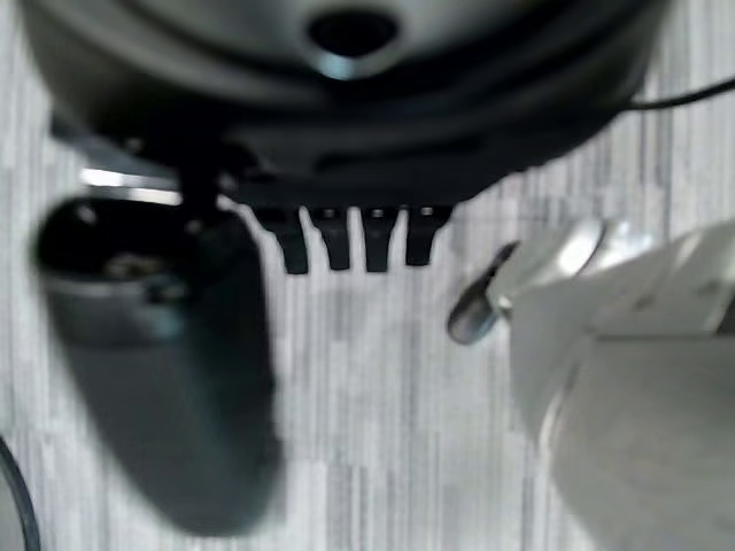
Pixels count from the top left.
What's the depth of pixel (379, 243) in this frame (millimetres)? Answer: Looks like 126 millimetres.
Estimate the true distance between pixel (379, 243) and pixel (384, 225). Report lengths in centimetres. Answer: Around 1.1 centimetres, point to point.
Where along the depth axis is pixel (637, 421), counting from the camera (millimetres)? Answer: The depth is 106 millimetres.
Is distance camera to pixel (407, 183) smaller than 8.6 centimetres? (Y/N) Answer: Y
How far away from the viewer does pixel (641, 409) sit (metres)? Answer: Depth: 0.106 metres.
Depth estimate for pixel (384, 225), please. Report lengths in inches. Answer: Approximately 4.5 inches.
